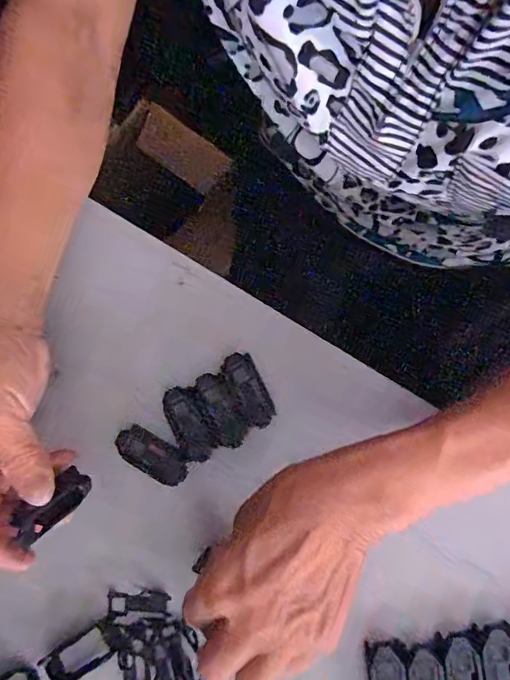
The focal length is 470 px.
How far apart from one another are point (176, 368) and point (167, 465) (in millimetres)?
69

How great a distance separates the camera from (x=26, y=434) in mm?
255

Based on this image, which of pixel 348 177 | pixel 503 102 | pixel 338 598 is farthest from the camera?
pixel 348 177

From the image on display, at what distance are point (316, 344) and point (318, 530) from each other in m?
0.144

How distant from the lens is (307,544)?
8.62 inches

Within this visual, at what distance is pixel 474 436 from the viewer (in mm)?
232

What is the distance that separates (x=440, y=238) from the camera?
0.369 metres

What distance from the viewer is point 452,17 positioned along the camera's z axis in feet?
0.627

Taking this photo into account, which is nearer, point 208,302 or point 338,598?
point 338,598

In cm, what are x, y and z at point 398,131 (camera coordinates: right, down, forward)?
(7.3, -10.5, 23.6)

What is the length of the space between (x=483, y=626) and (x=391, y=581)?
5.7cm

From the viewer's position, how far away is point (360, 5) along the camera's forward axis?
0.202 metres

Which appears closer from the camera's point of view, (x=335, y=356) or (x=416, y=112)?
(x=416, y=112)

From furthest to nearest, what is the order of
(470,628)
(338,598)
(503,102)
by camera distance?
(470,628) → (338,598) → (503,102)

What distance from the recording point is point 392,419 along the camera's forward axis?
303mm

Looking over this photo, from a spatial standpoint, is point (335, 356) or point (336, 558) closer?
point (336, 558)

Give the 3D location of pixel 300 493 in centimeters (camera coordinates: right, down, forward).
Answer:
(2.3, 7.8, 23.1)

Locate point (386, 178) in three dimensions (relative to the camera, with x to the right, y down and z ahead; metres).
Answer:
(0.075, -0.091, 0.265)

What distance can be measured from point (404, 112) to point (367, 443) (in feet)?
0.540

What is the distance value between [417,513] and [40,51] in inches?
13.60

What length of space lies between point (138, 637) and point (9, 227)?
262 mm

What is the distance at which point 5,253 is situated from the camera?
0.274 metres

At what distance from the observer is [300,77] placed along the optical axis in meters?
0.233
